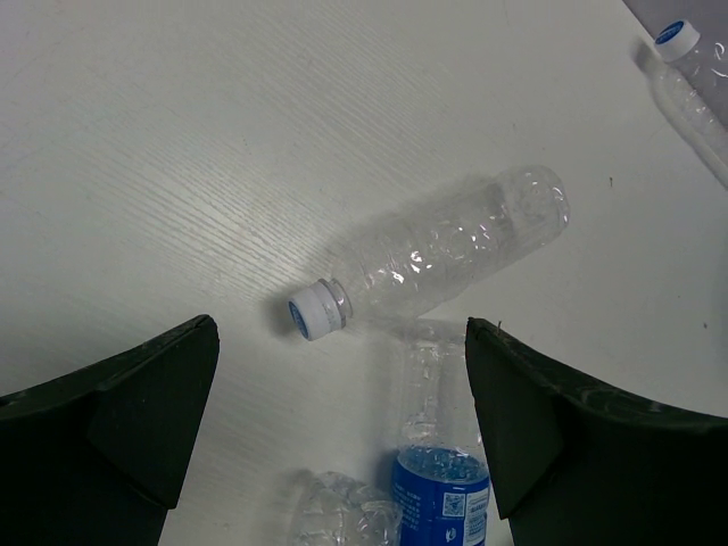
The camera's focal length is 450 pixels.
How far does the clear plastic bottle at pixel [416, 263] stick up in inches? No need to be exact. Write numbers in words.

two inches

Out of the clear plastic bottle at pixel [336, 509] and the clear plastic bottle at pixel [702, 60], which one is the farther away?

the clear plastic bottle at pixel [702, 60]

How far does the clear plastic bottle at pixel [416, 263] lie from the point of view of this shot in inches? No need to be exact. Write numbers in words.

ten inches

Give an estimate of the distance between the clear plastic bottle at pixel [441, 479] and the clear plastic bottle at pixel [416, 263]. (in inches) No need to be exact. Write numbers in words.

five inches

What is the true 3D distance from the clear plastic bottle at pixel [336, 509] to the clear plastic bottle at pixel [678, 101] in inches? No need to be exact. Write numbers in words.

twenty inches

